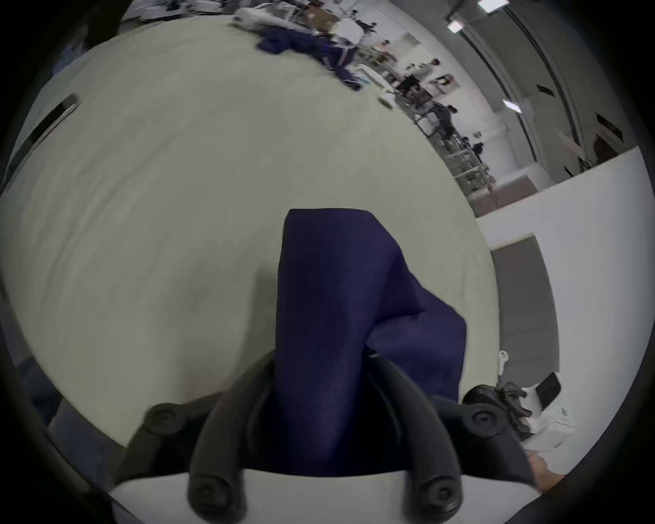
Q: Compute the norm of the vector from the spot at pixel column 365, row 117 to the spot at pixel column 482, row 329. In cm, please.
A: They're about 71.1 cm apart.
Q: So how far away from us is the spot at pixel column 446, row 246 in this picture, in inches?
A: 15.2 in, roughly.
